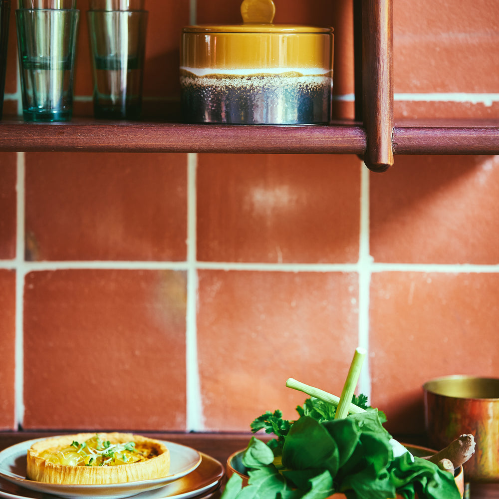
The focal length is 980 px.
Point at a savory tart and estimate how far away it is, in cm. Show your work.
Location: (97, 458)
Endpoints: (27, 460), (168, 457)
Size in the image = √((168 - 27)² + (460 - 457)²) = 141 px
True size ≈ 12.4 cm
Depth = focal length · true size / size in the image = 980 · 12.4 / 141 = 86.2 cm
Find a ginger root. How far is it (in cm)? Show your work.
Location: (454, 453)
Endpoints: (435, 464), (474, 441)
Size in the image = √((474 - 435)² + (464 - 441)²) = 45 px
True size ≈ 3.6 cm
Depth = focal length · true size / size in the image = 980 · 3.6 / 45 = 78.4 cm
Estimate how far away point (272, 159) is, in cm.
98.3
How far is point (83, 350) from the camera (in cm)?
100.2
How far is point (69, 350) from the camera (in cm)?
100.2
